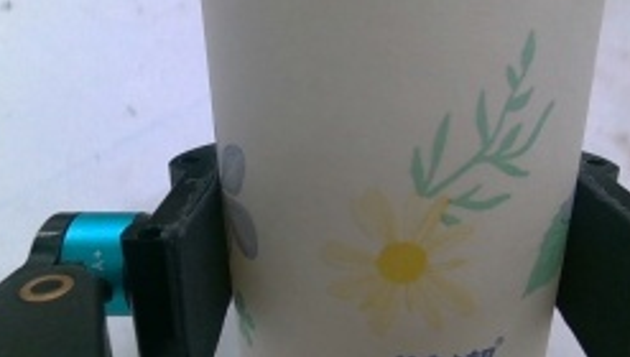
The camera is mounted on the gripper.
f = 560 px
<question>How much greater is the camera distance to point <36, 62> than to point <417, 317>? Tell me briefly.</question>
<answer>The extra depth of point <36, 62> over point <417, 317> is 14.0 cm.</answer>
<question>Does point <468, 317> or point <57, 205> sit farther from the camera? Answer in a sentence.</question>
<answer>Between point <468, 317> and point <57, 205>, the more distant from the lens is point <57, 205>.</answer>
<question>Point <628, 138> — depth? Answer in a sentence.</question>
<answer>The estimated depth of point <628, 138> from the camera is 18.7 cm.</answer>
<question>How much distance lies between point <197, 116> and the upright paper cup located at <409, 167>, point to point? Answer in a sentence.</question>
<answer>Measured in 3D, the distance from point <197, 116> to the upright paper cup located at <409, 167> is 13.6 cm.</answer>
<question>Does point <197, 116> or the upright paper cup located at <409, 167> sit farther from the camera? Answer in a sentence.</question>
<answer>Of the two, point <197, 116> and the upright paper cup located at <409, 167>, the farther is point <197, 116>.</answer>
